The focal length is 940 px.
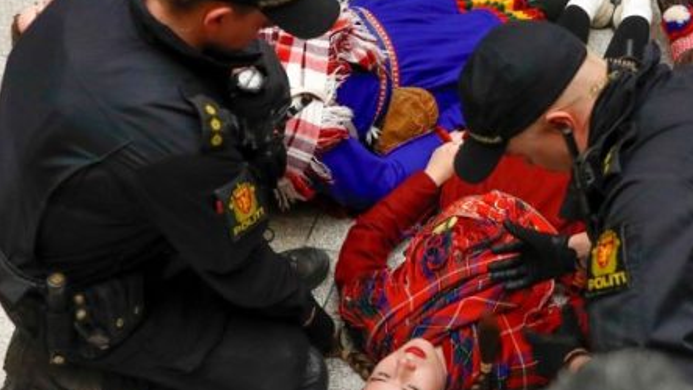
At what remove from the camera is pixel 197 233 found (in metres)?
1.75

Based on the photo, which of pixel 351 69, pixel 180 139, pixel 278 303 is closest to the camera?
pixel 180 139

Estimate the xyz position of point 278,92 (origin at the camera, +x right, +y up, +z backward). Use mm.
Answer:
(-146, 224, -2068)

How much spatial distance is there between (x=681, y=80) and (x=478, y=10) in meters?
1.33

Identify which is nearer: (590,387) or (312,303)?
(590,387)

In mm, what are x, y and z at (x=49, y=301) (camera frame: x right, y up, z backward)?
(-556, -198, -1844)

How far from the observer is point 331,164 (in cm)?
246

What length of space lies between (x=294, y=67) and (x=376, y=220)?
46 centimetres

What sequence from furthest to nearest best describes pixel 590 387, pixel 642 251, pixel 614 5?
pixel 614 5 > pixel 642 251 > pixel 590 387

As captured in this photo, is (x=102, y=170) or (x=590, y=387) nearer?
(x=590, y=387)

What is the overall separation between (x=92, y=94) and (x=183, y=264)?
507 mm

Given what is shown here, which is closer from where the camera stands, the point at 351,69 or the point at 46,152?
the point at 46,152

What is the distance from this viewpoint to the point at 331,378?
2.24 meters

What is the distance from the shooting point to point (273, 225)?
2.61 meters

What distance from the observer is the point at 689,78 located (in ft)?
5.15

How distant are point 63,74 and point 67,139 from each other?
0.40 ft

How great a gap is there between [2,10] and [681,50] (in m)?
2.32

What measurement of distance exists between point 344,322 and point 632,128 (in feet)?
3.23

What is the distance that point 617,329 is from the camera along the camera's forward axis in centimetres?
139

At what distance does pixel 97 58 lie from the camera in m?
1.71

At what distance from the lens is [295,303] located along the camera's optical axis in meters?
2.09

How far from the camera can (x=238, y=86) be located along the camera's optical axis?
1.94 metres

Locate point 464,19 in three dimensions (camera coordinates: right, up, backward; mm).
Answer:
(349, 520, -2749)
